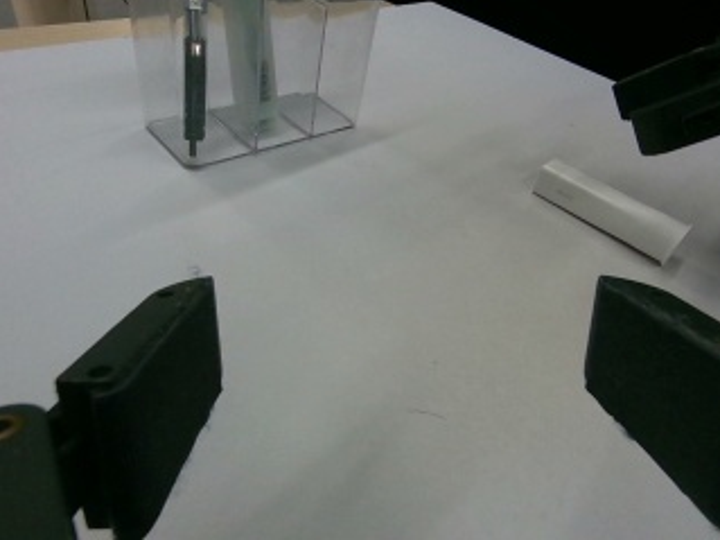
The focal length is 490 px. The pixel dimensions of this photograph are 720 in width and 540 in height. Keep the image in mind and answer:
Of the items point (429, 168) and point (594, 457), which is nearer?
point (594, 457)

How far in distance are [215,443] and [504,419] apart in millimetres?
107

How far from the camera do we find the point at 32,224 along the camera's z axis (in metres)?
0.221

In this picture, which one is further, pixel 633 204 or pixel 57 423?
pixel 633 204

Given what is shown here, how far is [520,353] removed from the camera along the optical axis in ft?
0.702

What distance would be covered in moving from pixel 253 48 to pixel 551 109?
29.3cm

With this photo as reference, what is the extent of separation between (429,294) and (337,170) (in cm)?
10.8

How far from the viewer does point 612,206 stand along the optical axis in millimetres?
284

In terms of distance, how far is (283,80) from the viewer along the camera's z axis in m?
0.272

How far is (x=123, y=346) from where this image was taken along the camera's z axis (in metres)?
0.072

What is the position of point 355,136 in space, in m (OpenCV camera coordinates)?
(-0.003, -0.091, 0.335)

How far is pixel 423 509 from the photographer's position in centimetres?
15.8

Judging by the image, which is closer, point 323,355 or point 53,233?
point 323,355

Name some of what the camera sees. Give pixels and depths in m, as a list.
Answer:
- organizer [339, 66]: 0.295 m
- bar [610, 211]: 0.285 m

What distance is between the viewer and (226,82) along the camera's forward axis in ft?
0.820

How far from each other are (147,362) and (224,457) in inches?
4.02

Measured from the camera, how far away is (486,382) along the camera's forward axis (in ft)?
0.654

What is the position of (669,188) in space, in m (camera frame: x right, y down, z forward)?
(0.230, -0.060, 0.358)
